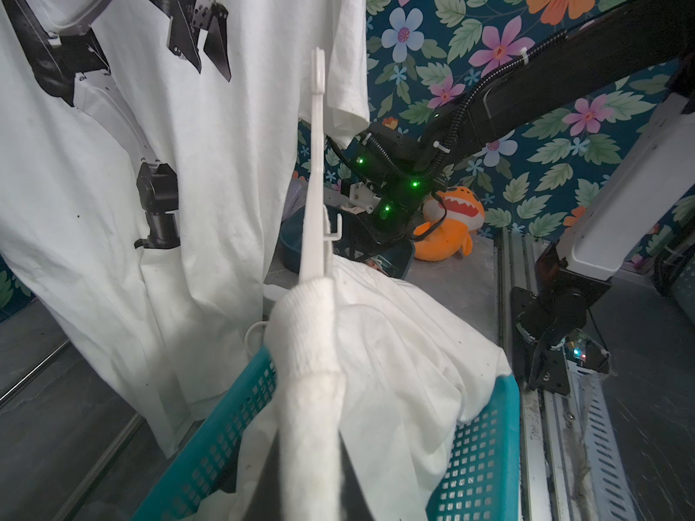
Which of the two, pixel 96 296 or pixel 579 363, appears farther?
pixel 579 363

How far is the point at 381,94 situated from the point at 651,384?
2.324ft

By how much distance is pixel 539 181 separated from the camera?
2.334 ft

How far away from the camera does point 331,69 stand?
1.007 feet

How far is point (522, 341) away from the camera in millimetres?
524

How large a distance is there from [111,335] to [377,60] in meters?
0.713

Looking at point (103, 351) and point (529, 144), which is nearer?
point (103, 351)

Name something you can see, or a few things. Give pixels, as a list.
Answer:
- white plastic hanger (315, 180)

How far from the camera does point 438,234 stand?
2.084ft

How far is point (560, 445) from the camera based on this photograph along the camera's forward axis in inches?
16.32

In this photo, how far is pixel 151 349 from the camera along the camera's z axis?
12.42 inches

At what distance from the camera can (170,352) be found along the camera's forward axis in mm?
325

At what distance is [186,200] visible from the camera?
310 mm

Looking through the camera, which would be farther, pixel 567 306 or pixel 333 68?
pixel 567 306

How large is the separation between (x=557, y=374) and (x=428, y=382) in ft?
1.032

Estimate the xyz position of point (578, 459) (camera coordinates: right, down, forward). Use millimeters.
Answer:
(289, 236, 405)

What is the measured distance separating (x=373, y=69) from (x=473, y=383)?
65.6 centimetres

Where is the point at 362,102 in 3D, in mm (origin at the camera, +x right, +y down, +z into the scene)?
(15, -163, 327)
